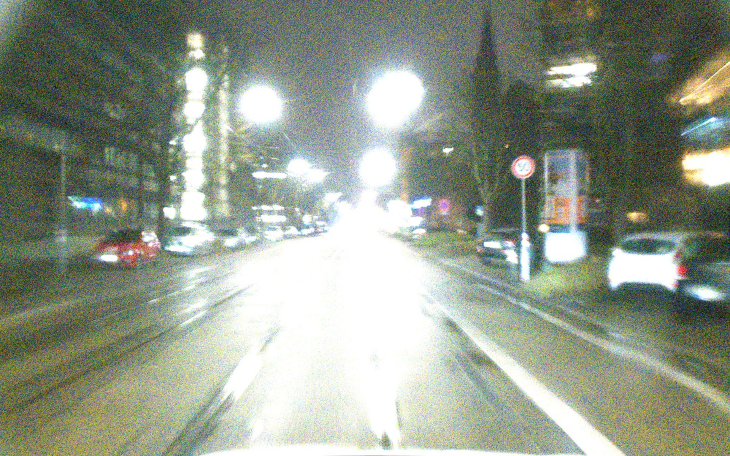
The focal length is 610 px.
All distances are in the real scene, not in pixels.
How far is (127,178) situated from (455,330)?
180ft

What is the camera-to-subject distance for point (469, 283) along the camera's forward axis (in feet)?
56.7

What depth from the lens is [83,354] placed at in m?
7.13

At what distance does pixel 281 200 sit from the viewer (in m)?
69.4

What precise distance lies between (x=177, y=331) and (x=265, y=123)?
51.7 m

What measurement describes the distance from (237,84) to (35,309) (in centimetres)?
1830

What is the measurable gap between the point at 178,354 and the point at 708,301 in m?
7.85

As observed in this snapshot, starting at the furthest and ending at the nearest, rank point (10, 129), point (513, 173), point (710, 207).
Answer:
point (710, 207) → point (513, 173) → point (10, 129)

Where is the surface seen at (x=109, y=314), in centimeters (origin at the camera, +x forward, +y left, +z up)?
(1045, 445, -145)

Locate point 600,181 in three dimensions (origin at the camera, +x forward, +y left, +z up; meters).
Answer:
(16.65, -6.22, 1.11)

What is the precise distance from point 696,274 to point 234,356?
732 cm

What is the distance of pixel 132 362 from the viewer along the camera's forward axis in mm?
6793

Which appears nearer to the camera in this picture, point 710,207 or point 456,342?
point 456,342

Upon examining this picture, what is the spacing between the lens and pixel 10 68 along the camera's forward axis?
15.0 m

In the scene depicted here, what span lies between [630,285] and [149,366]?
9982 mm

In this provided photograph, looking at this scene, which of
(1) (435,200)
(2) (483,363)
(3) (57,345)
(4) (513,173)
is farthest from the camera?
(1) (435,200)

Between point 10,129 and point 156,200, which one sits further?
point 156,200

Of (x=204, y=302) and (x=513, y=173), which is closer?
(x=204, y=302)

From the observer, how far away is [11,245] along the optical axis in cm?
2324

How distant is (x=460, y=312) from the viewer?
433 inches

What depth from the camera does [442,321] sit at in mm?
9984

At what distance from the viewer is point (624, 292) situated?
13189mm

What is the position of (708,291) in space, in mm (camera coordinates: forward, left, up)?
(9575, -5260, -1004)
